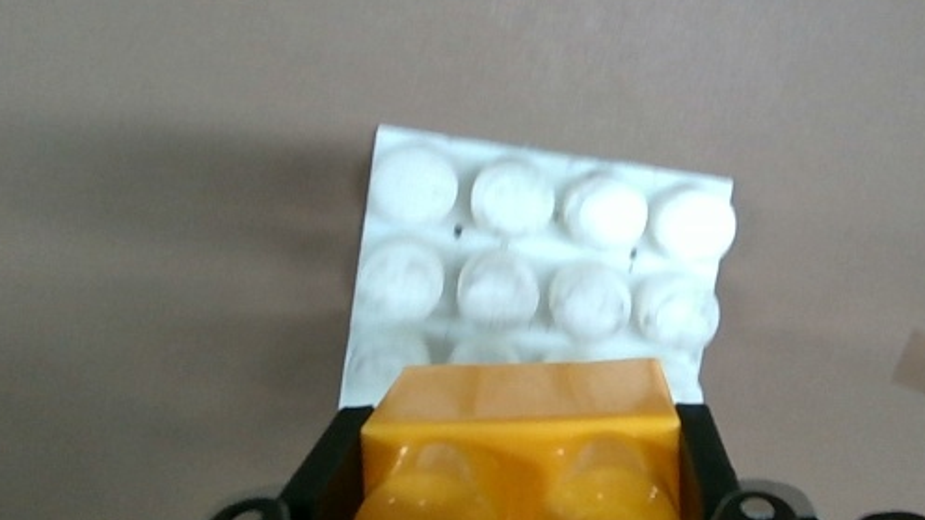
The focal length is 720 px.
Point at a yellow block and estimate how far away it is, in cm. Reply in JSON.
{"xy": [531, 466], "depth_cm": 13.6}
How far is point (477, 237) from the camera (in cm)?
24.7
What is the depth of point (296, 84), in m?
0.244
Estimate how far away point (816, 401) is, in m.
0.284
